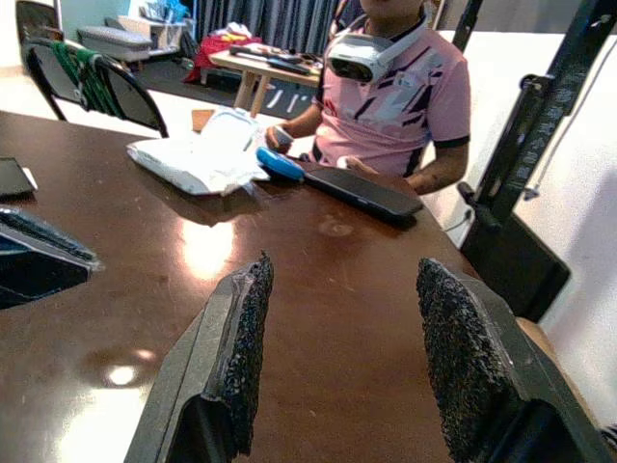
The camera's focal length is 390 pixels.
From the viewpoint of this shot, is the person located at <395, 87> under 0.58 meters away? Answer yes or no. no
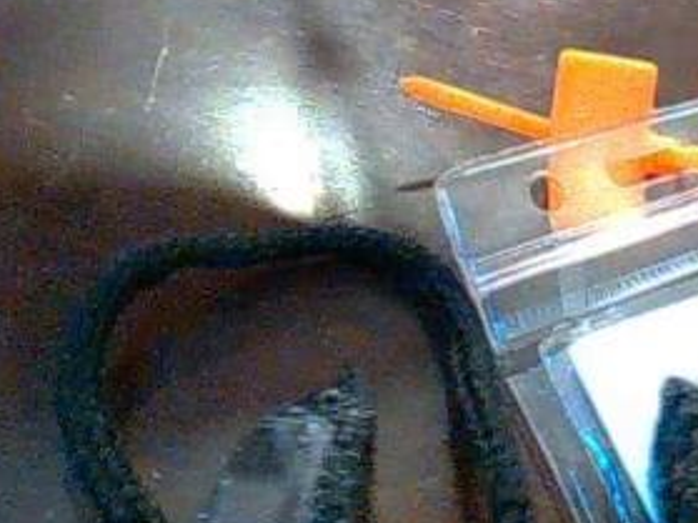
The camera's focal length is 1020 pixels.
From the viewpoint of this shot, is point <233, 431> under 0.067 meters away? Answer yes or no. no
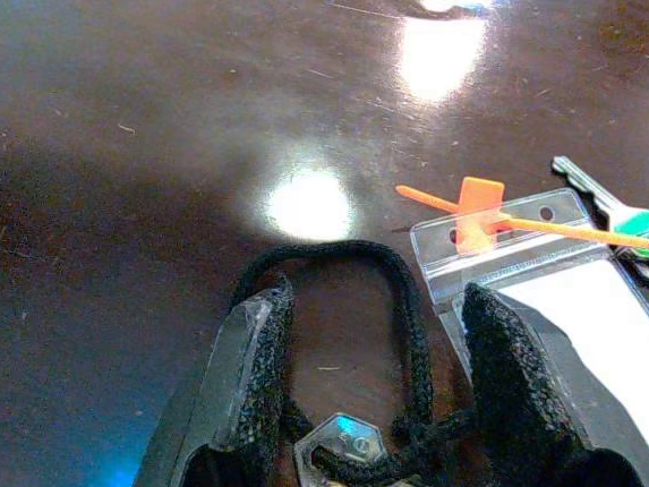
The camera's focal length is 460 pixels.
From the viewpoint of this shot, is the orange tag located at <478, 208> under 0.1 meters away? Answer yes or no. no
